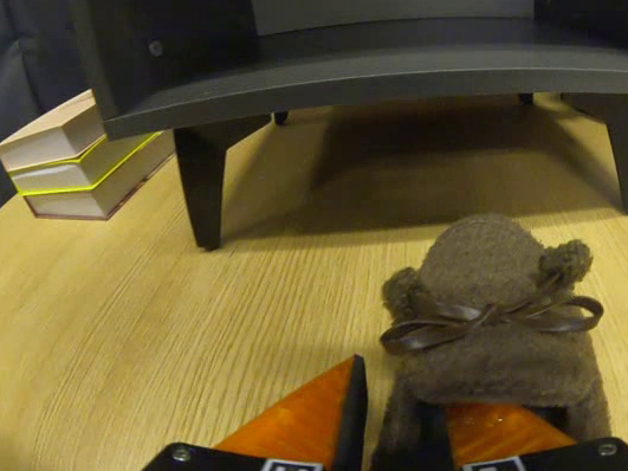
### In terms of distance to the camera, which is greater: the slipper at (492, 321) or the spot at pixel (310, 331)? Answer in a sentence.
Measured from the camera, the farther of the slipper at (492, 321) and the spot at pixel (310, 331) is the spot at pixel (310, 331).

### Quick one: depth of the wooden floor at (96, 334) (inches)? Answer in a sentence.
The camera sees the wooden floor at (96, 334) at a depth of 9.5 in.

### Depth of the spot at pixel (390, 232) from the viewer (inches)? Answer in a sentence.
The spot at pixel (390, 232) sits 10.2 in from the camera.

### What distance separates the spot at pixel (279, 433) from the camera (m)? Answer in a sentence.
In camera coordinates, the spot at pixel (279, 433) has a depth of 0.100 m.

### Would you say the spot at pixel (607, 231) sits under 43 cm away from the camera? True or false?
true

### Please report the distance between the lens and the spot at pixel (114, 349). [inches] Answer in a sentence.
The range from the camera to the spot at pixel (114, 349) is 8.9 in.

